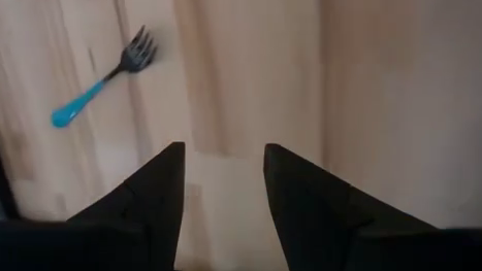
To reach the blue-handled fork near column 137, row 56, the hand has to go left.
The blue-handled fork lies ahead of the gripper tips, along the gripper axis, by 153 mm.
The up/down move of the end effector in its own frame that lines it up with the blue-handled fork is 3 mm up.
